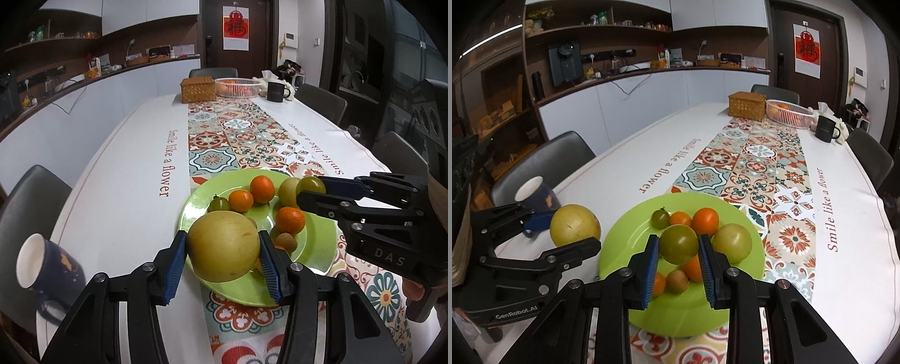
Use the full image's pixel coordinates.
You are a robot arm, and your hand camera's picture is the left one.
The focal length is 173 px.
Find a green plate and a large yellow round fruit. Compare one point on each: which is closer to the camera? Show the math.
Green plate: pixel (193, 207), depth ≈ 23.8 cm
Large yellow round fruit: pixel (223, 246), depth ≈ 9.3 cm
Depths: 9.3 < 23.8
Closer to the camera: large yellow round fruit
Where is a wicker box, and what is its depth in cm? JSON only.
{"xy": [198, 89], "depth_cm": 66.4}
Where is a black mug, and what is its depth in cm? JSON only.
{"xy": [276, 91], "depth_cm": 69.5}
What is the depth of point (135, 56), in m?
1.306
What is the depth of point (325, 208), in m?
0.111
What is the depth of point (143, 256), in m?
0.201
